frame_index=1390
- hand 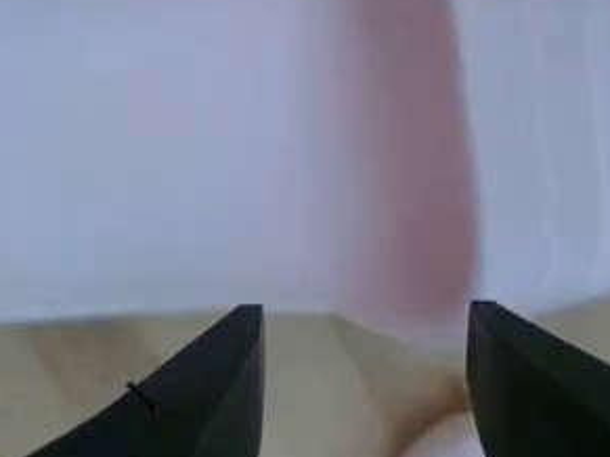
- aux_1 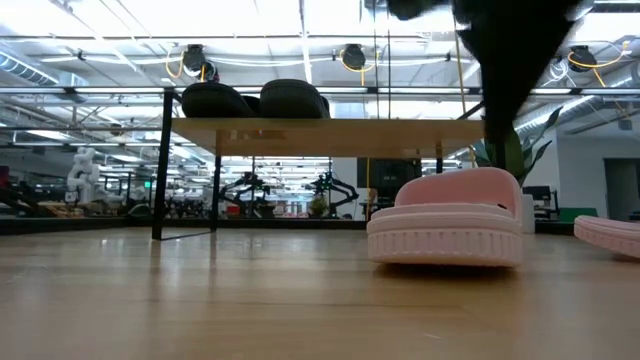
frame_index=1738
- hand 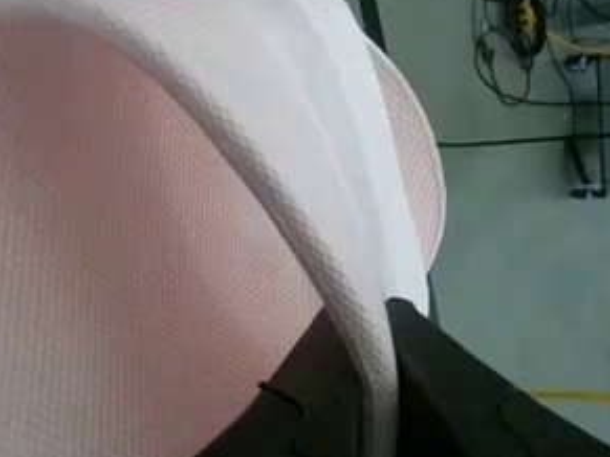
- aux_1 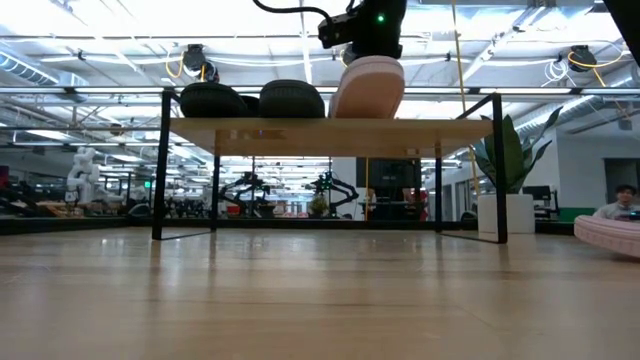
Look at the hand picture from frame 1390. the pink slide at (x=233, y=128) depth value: 184 mm
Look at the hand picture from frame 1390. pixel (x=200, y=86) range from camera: 179 mm
